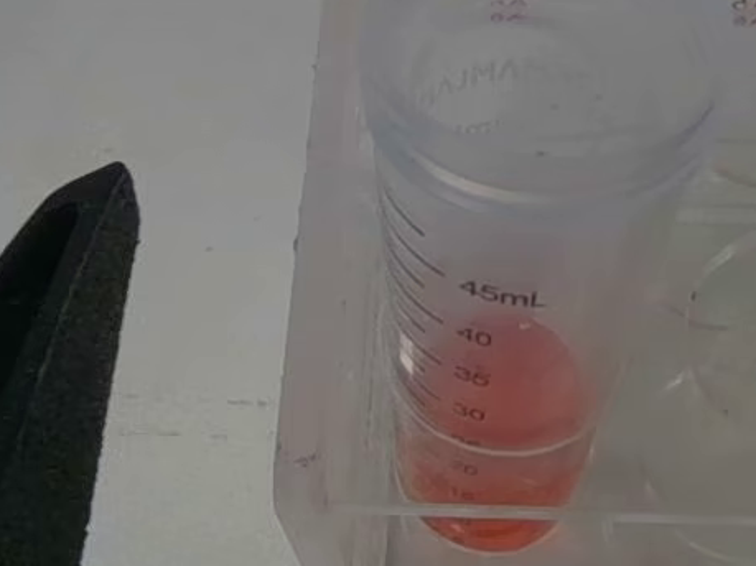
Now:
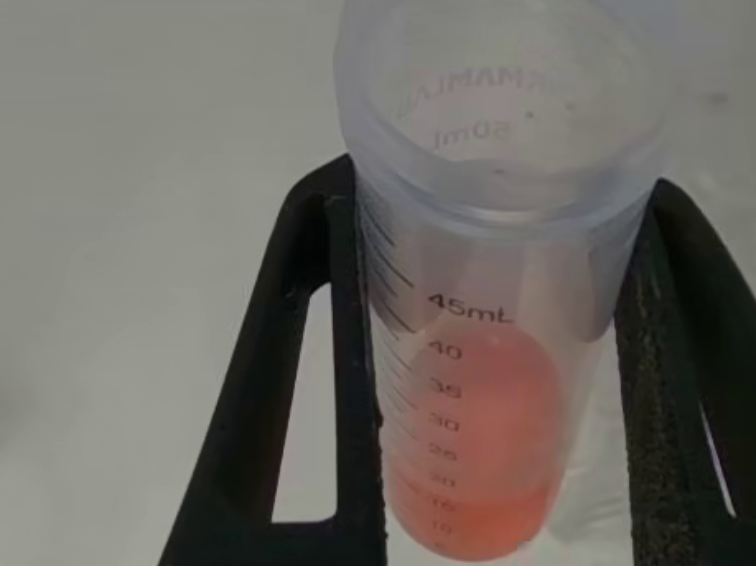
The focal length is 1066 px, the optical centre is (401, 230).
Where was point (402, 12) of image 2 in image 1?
moved
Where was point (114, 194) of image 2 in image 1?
out of view
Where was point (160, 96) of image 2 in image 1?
out of view
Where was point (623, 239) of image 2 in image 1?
on the gripper
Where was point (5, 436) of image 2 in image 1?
out of view
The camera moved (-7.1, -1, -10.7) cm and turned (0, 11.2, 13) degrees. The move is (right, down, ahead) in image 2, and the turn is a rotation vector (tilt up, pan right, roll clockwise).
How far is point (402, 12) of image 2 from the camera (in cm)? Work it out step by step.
Match in image 1: it moved, so can't triangulate
Depth by eye ≈ 11.0 cm
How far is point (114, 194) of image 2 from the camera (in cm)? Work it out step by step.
Match in image 1: out of view, so can't triangulate
Depth by eye ≈ 33.7 cm
